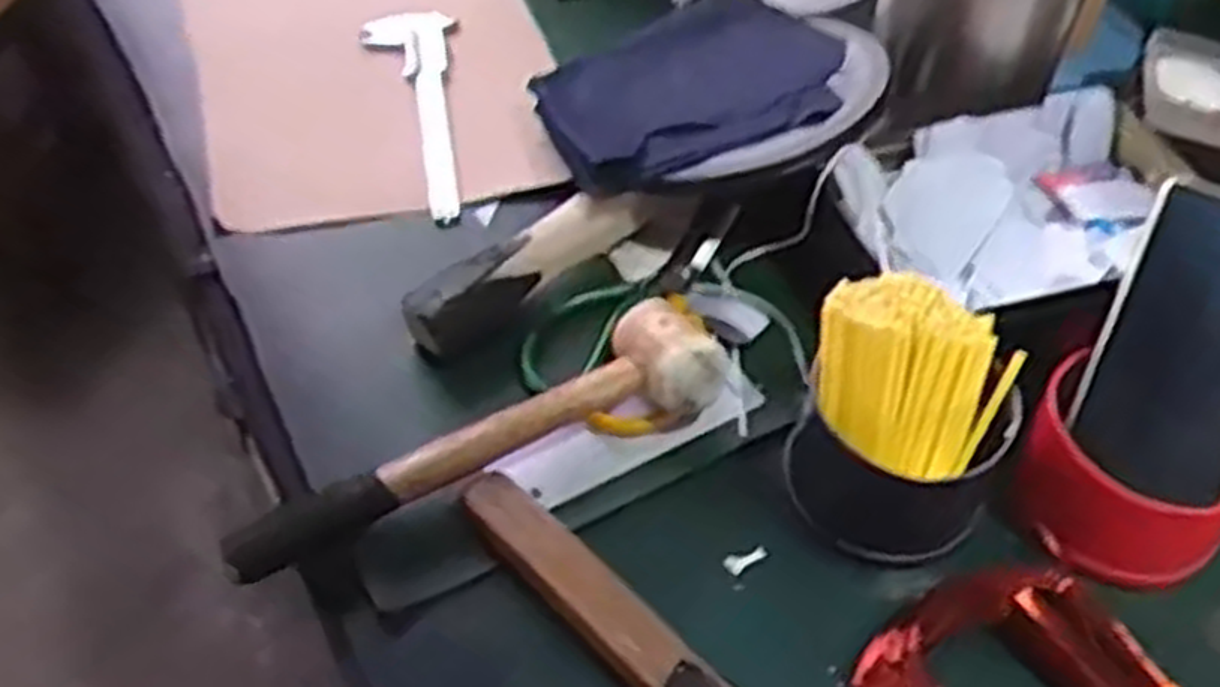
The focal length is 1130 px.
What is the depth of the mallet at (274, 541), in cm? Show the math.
Opposite edges: (240, 584), (700, 325)
Real size ~ 26.2 cm
Size in pixels = sqrt((700 - 240)**2 + (584 - 325)**2) = 528 px
Depth = focal length * real size / size in pixels = 1130 * 26.2 / 528 = 56.1 cm
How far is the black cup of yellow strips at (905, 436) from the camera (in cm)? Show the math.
Opposite edges: (905, 272), (905, 564)
Real size ~ 14.0 cm
Size in pixels = 564 - 272 = 292 px
Depth = focal length * real size / size in pixels = 1130 * 14.0 / 292 = 54.2 cm
